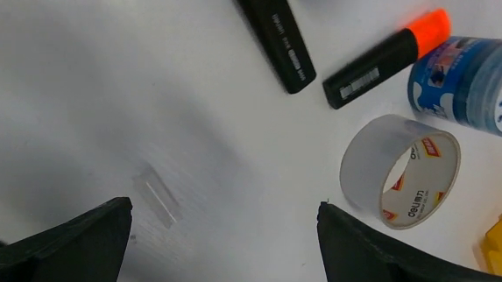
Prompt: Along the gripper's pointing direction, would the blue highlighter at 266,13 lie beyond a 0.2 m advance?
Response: no

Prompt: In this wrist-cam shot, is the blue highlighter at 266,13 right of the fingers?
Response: yes

